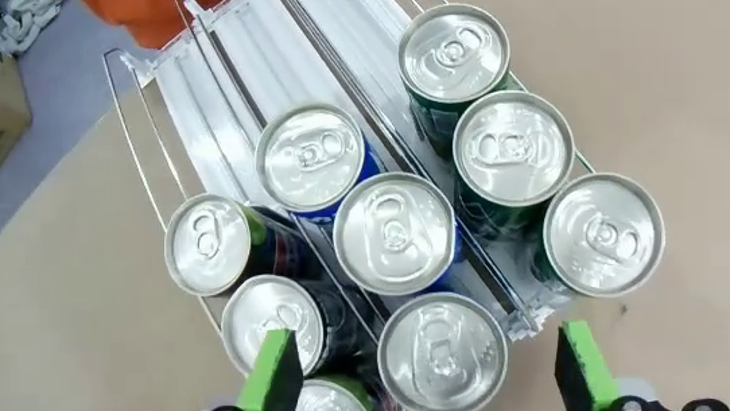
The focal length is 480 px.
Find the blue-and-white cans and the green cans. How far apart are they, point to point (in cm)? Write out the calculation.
Blue-and-white cans: at (396, 235), depth: about 19.8 cm
Green cans: at (508, 144), depth: about 20.2 cm
Offset across the image: about 6.0 cm
Depth offset = 20.2 - 19.8 = 0.4 cm
Straight-line distance = sqrt(offset across the image^2 + depth offset^2) = sqrt(6.0^2 + 0.4^2) = 6.0 cm
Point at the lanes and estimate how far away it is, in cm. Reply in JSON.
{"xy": [267, 33], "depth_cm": 38.5}
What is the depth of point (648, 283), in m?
0.317
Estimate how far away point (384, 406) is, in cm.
22.5
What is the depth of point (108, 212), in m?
0.371
